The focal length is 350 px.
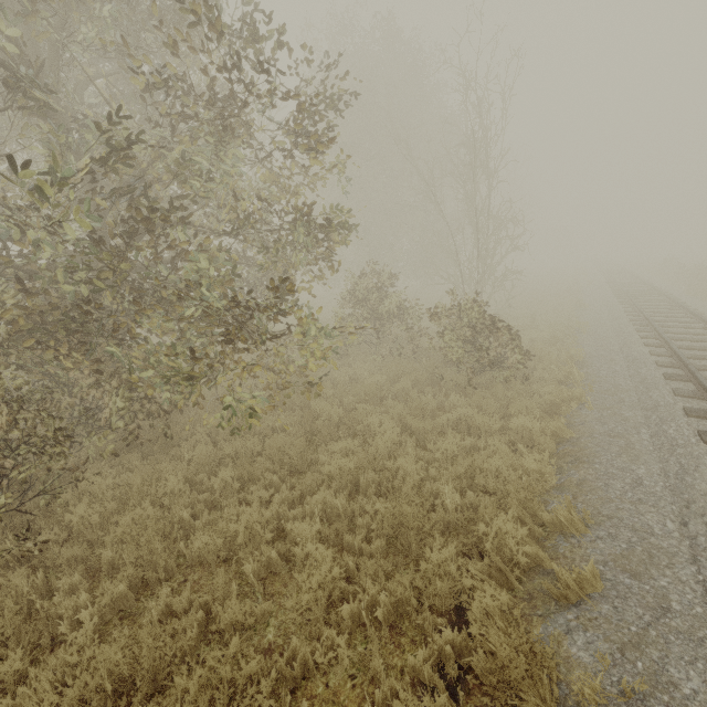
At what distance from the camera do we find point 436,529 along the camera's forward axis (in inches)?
181

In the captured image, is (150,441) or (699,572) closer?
(699,572)

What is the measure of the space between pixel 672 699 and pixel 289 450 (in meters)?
4.99

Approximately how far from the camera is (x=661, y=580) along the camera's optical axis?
3.39 metres

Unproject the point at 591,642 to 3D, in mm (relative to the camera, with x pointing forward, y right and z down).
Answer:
(2963, 1995, 2421)

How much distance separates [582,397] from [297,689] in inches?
279

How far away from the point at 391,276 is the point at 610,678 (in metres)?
10.9

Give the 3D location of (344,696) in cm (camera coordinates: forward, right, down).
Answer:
(309, -8, 300)

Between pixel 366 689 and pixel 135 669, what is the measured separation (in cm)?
207

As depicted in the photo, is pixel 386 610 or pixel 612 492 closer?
pixel 386 610

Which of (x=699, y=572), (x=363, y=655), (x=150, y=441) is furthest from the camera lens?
(x=150, y=441)

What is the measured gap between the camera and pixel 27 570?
417 centimetres

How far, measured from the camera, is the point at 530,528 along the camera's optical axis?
441 cm

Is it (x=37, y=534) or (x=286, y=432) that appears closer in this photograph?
(x=37, y=534)

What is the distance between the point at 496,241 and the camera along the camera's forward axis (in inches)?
559

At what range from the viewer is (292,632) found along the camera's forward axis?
3.64 metres

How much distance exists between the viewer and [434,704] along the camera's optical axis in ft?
8.92

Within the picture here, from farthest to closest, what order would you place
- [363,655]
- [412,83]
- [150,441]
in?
[412,83] > [150,441] > [363,655]

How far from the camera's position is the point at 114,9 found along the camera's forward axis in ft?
17.3

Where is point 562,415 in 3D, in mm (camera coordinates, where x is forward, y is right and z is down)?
(7230, 4282, 1277)

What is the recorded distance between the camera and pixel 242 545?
458cm

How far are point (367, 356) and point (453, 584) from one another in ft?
27.4
